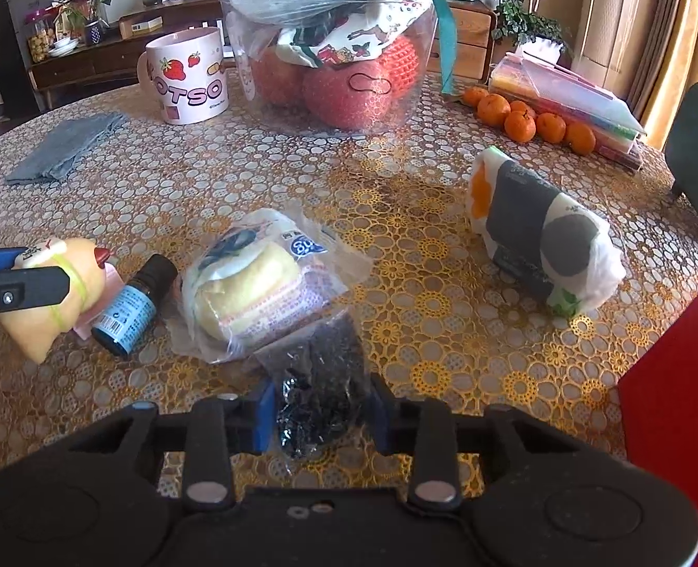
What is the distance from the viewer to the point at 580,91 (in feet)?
1.216

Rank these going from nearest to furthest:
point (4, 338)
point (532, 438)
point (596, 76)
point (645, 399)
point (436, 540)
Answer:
point (436, 540)
point (532, 438)
point (645, 399)
point (4, 338)
point (596, 76)

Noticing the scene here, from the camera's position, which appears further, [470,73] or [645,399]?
[470,73]

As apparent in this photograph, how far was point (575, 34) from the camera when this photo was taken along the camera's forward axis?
3.869 feet

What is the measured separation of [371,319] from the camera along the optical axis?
0.207m

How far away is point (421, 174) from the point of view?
0.303m

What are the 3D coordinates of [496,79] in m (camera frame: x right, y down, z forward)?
(0.173, -0.234, 0.379)

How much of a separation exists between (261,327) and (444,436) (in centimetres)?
11.3

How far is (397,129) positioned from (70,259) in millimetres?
304

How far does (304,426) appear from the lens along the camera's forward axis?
0.131 m

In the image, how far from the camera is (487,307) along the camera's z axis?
0.215 meters

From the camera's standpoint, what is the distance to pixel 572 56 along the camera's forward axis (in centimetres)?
125.5

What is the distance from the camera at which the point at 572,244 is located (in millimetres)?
166

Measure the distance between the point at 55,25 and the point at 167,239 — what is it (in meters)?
2.397

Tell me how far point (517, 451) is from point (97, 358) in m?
0.209

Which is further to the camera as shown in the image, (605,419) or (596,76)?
(596,76)

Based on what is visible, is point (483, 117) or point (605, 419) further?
point (483, 117)

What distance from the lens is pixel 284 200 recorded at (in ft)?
0.899

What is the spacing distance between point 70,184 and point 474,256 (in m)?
0.364

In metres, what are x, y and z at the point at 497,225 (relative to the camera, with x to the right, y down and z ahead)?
(0.089, -0.035, 0.219)

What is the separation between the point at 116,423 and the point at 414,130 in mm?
355

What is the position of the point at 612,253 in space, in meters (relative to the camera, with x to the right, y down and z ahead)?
(0.132, -0.016, 0.161)

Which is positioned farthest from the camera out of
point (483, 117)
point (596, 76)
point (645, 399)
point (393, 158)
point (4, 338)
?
point (596, 76)
